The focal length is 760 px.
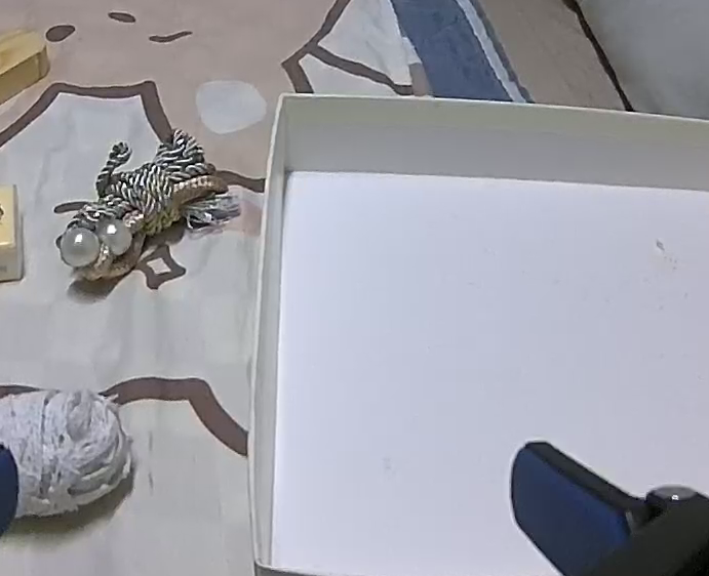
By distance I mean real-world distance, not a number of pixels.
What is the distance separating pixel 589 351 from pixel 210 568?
200 mm

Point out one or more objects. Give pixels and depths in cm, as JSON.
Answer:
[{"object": "yarn ball", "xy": [47, 439], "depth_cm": 25.2}, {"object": "empty white box", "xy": [583, 327], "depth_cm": 36.4}]

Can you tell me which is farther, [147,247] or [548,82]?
[548,82]

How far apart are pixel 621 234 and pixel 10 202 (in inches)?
13.13

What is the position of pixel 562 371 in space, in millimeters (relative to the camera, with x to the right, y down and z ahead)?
(97, 39, 344)

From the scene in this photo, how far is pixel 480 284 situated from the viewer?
380 millimetres

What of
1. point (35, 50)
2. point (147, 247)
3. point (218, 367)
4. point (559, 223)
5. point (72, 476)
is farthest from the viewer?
point (35, 50)

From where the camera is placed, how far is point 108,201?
37.0 cm

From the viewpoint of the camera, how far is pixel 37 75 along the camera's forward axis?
486 millimetres

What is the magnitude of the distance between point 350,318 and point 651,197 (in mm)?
217

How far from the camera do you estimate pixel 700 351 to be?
0.359m

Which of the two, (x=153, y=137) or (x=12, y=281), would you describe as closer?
(x=12, y=281)

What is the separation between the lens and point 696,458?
313 millimetres

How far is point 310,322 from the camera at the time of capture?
1.155ft

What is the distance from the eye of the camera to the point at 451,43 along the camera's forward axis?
558 millimetres

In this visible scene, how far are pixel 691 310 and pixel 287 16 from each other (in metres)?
0.365

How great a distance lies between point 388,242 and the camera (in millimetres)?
395

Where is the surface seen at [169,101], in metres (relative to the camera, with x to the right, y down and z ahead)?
(-0.118, -0.121, 0.474)
